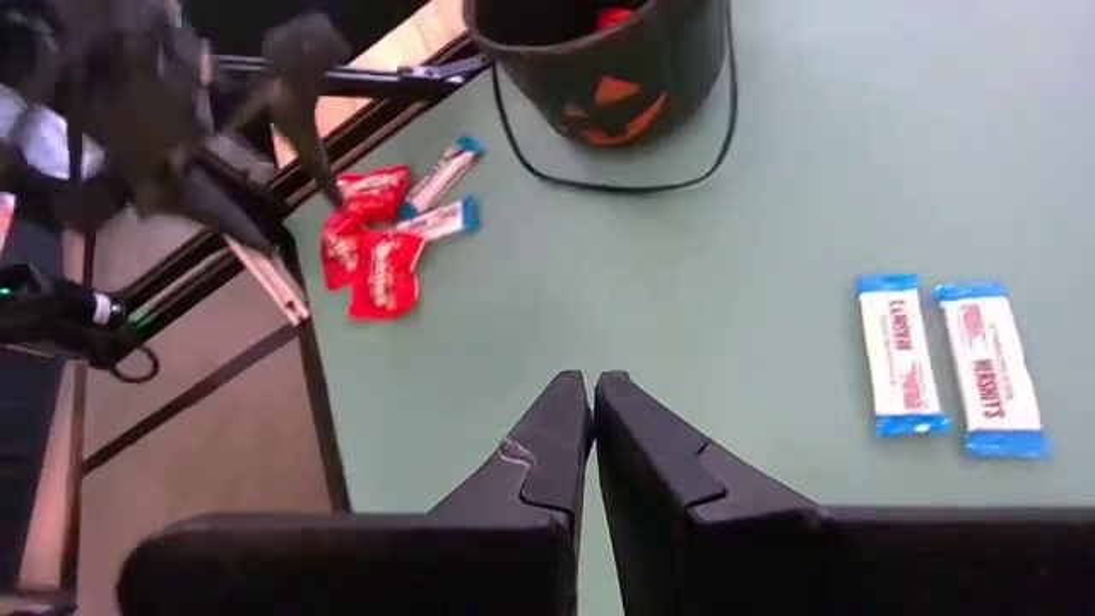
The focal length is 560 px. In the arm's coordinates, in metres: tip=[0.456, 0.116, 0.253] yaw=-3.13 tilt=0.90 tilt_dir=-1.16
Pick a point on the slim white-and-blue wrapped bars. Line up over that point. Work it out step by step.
Slim white-and-blue wrapped bars: pixel (993, 370)
Going straight down, the gripper lands at: (763, 516)
Gap right in the picture ≈ 0.126 m
Gap up in the picture ≈ 0.067 m
Picture right, in the arm's axes = (cos(yaw), sin(yaw)) = (cos(-3.13), sin(-3.13)) = (-1.000, -0.012)
Picture up, in the arm's axes = (-sin(yaw), cos(yaw)) = (0.012, -1.000)
Move = gap right × picture right + gap up × picture up = 0.126 × (-1.000, -0.012) + 0.067 × (0.012, -1.000) = (-0.125, -0.069) m
New position = tip + move = (0.456, 0.116) + (-0.125, -0.069) = (0.331, 0.047) m
Distance to move = √((-0.125)² + (-0.069)²) = 0.143 m
Lined up before the move (within 0.02 m)? 0.143 ≥ 0.02, so no
